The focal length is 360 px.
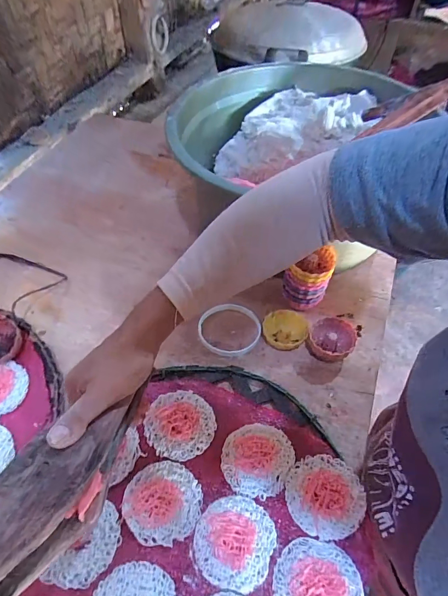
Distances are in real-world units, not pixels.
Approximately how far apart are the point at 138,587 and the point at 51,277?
0.445m

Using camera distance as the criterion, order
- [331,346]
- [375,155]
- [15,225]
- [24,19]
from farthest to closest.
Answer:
1. [24,19]
2. [15,225]
3. [331,346]
4. [375,155]

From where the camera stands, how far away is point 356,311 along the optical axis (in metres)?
0.536

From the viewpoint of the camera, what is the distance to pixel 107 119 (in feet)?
2.926

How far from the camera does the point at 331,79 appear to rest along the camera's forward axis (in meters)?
0.695

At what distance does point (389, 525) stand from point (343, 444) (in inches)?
4.40

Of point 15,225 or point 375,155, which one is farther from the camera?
point 15,225

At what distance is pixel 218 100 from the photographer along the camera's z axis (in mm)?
662

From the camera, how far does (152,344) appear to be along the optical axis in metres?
0.309

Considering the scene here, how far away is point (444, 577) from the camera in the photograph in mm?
207

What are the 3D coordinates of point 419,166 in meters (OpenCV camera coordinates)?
(0.133, -0.087, 0.256)

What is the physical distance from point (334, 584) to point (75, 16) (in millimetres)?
1243

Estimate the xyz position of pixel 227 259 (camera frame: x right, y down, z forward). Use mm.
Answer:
(3, -32, 319)

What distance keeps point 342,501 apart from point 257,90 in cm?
68.1

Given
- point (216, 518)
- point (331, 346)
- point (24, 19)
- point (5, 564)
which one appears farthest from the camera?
point (24, 19)

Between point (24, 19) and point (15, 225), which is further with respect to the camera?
point (24, 19)

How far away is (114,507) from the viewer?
1.114ft

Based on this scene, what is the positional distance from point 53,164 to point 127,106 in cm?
56.8

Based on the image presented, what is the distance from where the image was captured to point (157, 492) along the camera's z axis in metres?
0.349

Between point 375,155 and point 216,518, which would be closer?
point 375,155

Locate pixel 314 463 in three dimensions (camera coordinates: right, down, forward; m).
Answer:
(0.100, 0.184, 0.374)

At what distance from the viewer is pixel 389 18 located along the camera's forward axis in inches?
67.04

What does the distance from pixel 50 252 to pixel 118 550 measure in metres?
0.471
